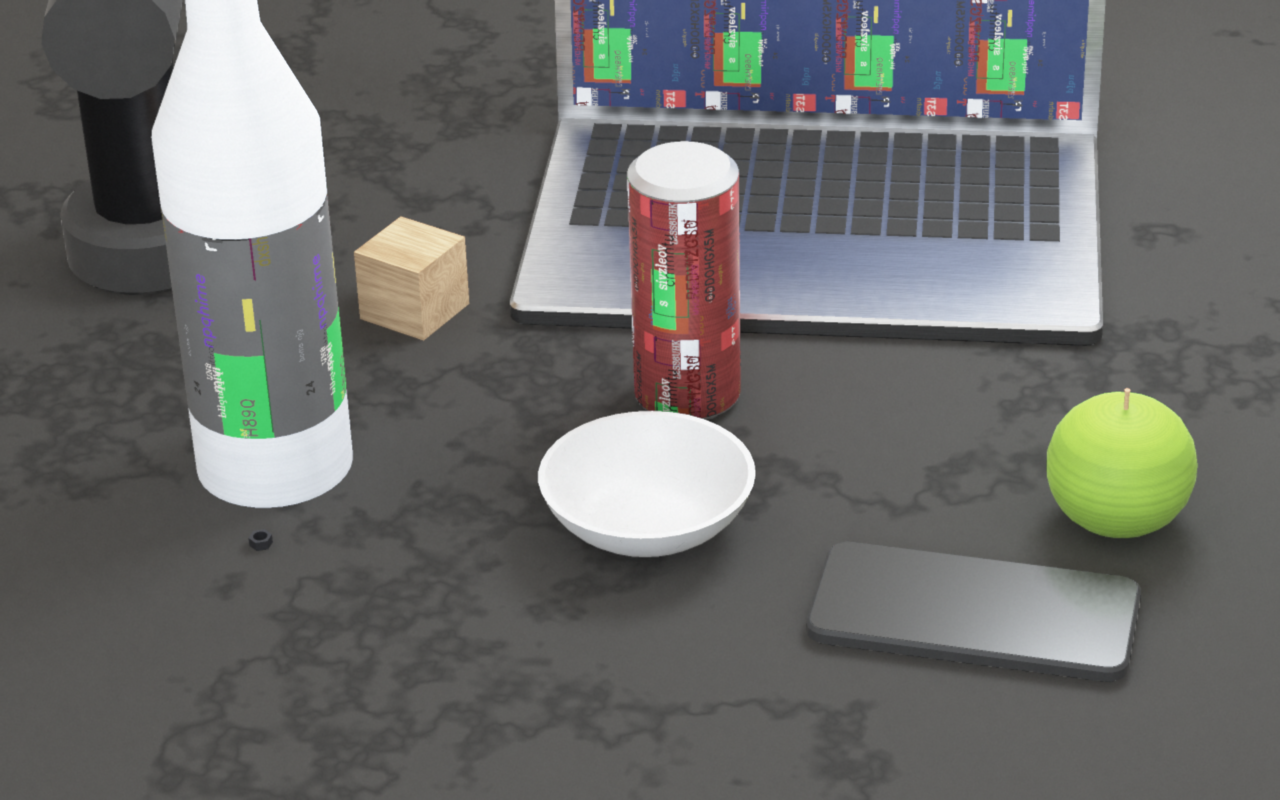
Let me know the depth of point <782, 158>. Roughly is fine. It's 1.7 metres away.
Is the camera more than 3 metres away from the nut at <260, 540>? Yes or no? No.
In three-dimensional space, how far apart are the bowl at <646, 482> and the cube at <412, 278>? Roughly is fine. Just about 0.2 metres.
Straight-line distance, the can at <685, 279> to point <312, 357>? Roughly is fine. approx 0.2 metres
So how far is point <126, 702> from point <299, 390>? Roughly is fine. That's roughly 0.2 metres.
